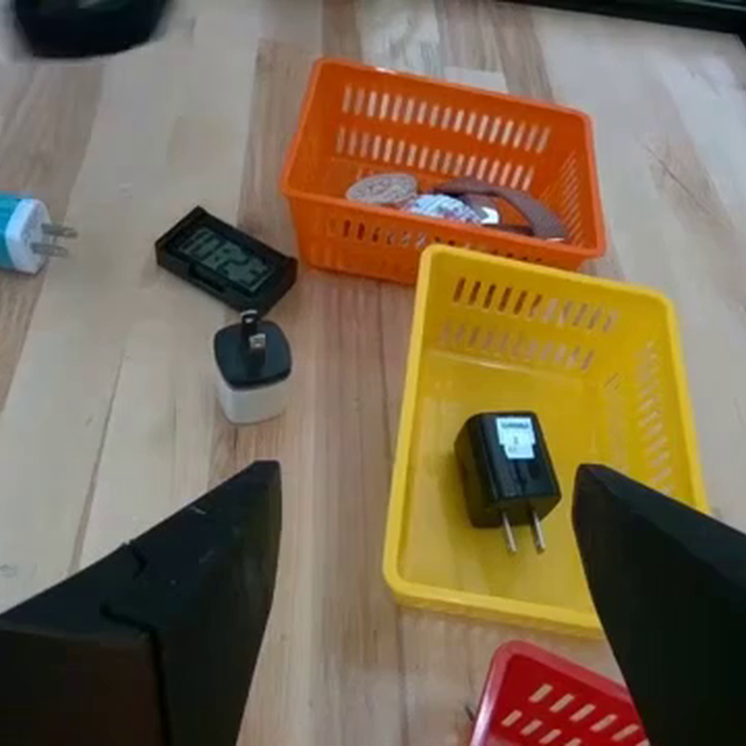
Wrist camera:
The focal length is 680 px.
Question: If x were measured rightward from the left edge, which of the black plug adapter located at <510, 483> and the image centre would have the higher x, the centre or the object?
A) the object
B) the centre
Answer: A)

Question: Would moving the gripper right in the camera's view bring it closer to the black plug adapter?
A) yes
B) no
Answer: A)

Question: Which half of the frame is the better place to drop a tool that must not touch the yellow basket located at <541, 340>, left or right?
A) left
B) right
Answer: A)

